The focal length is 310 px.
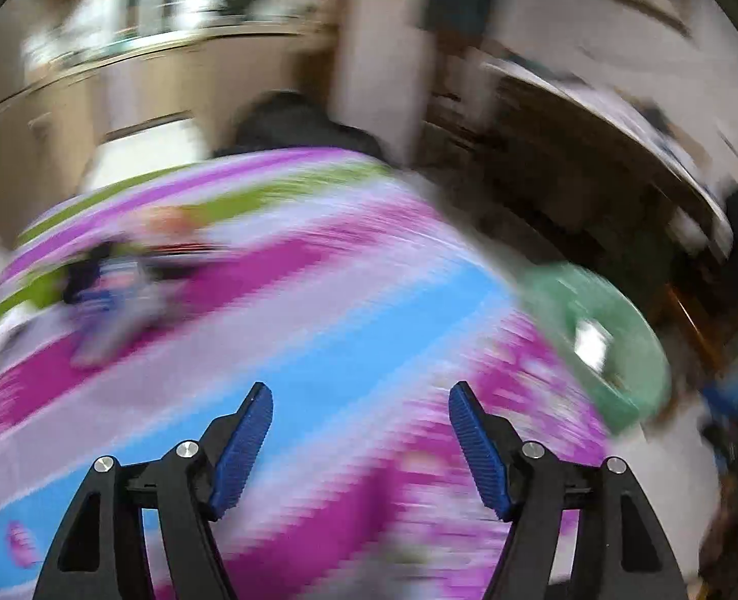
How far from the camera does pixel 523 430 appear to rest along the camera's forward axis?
0.635ft

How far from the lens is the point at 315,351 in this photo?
0.211 meters

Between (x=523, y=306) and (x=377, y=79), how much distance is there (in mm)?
1484

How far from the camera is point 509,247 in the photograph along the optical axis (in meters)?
1.354

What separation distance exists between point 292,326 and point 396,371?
81 mm

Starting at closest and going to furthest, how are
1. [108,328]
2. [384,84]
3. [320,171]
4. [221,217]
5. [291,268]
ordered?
[108,328]
[291,268]
[221,217]
[320,171]
[384,84]

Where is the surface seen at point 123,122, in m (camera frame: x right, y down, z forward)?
(-2.130, -1.569, 1.760)

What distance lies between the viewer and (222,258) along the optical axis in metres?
0.257

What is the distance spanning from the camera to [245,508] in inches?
5.21

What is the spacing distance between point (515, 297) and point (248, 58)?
5.135 feet

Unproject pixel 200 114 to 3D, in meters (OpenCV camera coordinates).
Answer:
(-0.943, -1.050, 1.352)

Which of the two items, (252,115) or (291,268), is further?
(252,115)

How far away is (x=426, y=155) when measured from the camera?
1802 millimetres

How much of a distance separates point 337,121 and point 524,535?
5.244ft

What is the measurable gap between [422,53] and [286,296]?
1.698 m

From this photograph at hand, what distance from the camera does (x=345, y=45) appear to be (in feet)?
3.441

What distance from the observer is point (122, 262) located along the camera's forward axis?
6.90 inches

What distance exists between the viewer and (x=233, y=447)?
0.241 feet

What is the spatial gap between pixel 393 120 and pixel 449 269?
5.067ft

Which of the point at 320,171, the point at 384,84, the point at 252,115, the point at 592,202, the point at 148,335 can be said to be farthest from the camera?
the point at 384,84

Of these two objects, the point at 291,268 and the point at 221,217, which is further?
the point at 221,217

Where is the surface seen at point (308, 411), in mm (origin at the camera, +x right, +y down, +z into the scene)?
(-37, 68, 181)

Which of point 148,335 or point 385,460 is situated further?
point 148,335
